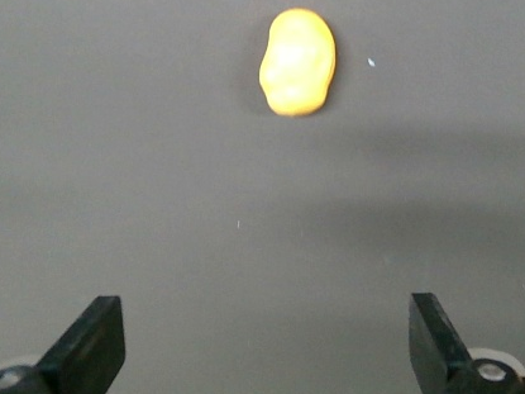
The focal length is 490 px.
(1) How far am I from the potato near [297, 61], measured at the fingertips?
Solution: 0.292 metres.
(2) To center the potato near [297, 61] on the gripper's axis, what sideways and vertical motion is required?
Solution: Right by 0.009 metres / up by 0.108 metres.
